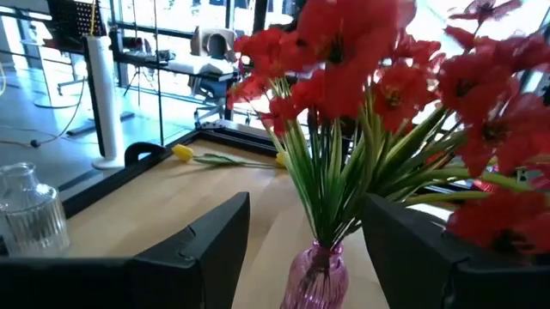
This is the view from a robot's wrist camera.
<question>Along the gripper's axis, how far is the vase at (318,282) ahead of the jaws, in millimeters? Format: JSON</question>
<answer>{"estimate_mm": 114}</answer>
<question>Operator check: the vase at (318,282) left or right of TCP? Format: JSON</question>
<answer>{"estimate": "right"}</answer>
